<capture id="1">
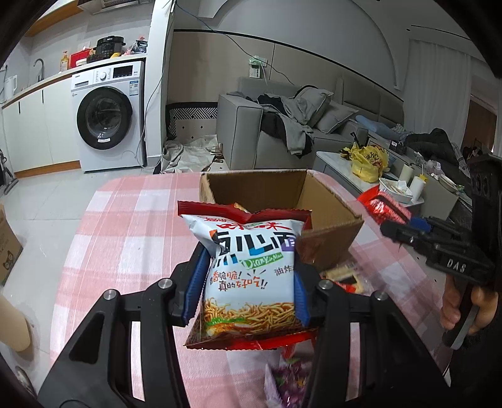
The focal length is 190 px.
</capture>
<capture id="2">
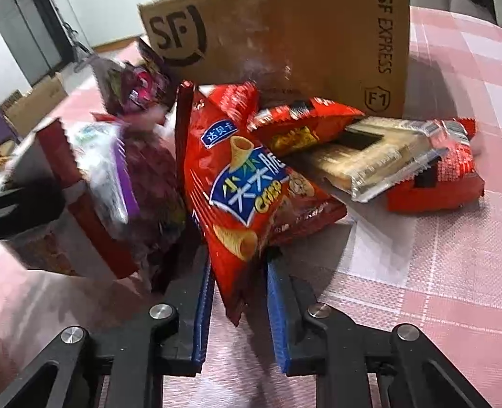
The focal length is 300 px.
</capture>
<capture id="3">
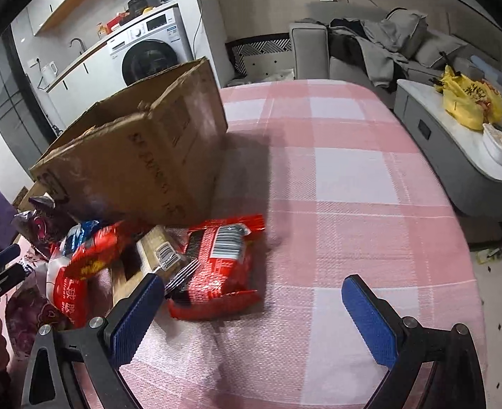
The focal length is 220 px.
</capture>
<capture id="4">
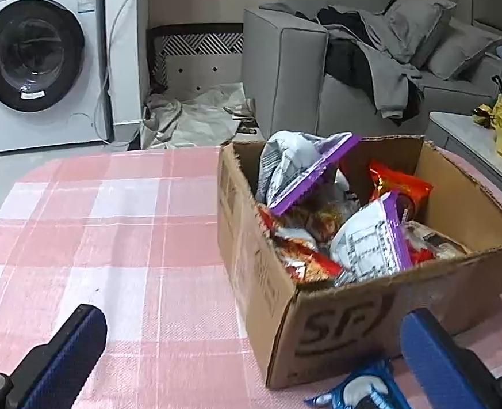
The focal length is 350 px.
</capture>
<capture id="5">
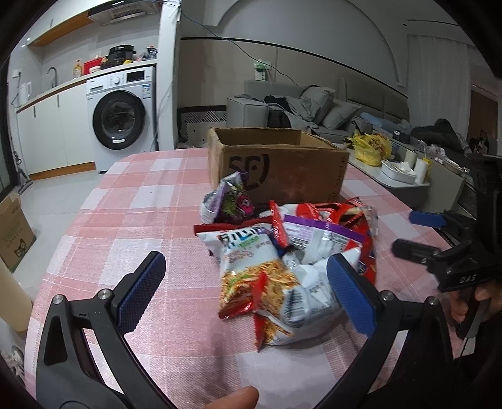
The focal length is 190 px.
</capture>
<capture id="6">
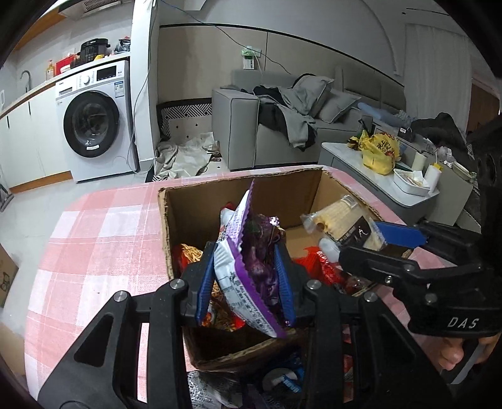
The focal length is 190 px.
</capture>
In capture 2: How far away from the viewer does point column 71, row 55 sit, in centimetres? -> The depth of point column 71, row 55 is 237.6 cm.
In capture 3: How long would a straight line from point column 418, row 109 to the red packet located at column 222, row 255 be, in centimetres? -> The 3D distance between point column 418, row 109 and the red packet located at column 222, row 255 comes to 80.7 cm.
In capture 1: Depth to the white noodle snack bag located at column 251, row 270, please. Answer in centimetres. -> The camera depth at the white noodle snack bag located at column 251, row 270 is 8.4 cm.
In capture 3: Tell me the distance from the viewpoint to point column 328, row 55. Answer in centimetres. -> The camera depth at point column 328, row 55 is 95.1 cm.
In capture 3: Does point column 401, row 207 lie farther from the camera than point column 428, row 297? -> yes
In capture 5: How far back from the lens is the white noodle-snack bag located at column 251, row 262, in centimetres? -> The distance from the camera to the white noodle-snack bag located at column 251, row 262 is 15.2 cm.
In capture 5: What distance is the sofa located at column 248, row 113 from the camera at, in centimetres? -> The z-distance from the camera to the sofa located at column 248, row 113 is 134.8 cm.
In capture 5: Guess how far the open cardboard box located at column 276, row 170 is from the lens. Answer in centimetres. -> Judging by eye, the open cardboard box located at column 276, row 170 is 25.3 cm from the camera.
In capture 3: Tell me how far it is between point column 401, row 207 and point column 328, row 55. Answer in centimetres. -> Going straight from point column 401, row 207 to point column 328, row 55 covers 119.4 cm.
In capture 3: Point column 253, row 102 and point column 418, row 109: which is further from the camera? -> Between point column 253, row 102 and point column 418, row 109, the more distant from the lens is point column 418, row 109.
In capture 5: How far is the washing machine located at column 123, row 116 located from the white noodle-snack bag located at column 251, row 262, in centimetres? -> The washing machine located at column 123, row 116 and the white noodle-snack bag located at column 251, row 262 are 187.3 cm apart.
